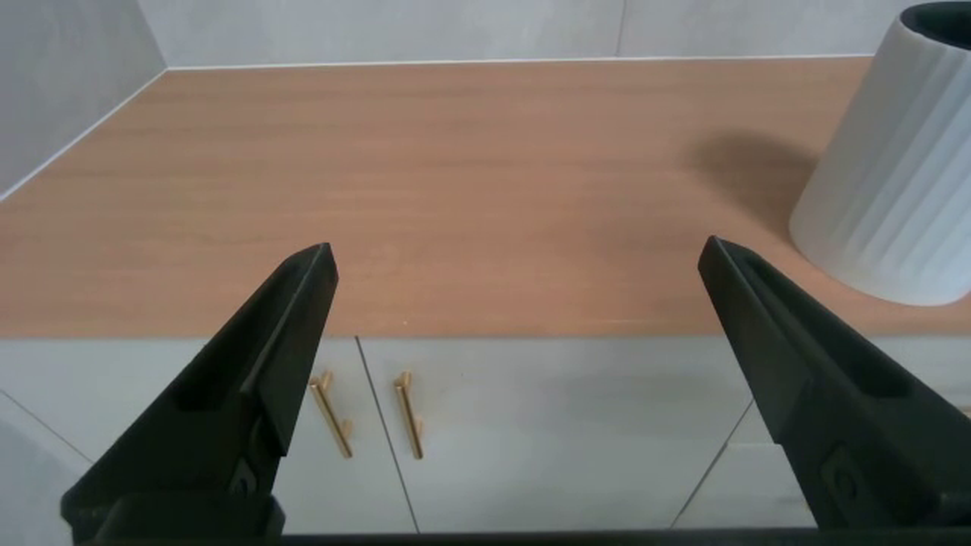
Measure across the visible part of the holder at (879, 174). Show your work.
Physical size: about 20.3 cm
Edges: (879, 44), (879, 298)
Apparent size = 298 - 44 = 254 px
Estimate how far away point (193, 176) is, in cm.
59.1
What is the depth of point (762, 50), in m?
0.838
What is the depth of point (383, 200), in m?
0.543
